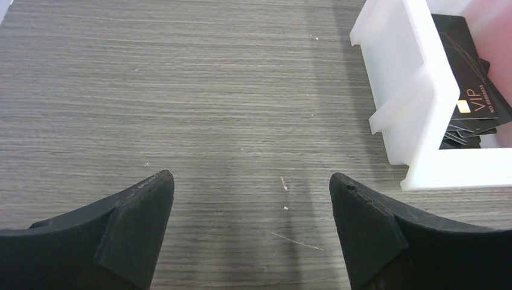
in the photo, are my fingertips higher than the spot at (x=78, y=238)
yep
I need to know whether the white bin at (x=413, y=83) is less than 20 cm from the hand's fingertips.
yep
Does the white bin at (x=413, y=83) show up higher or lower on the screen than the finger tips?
higher
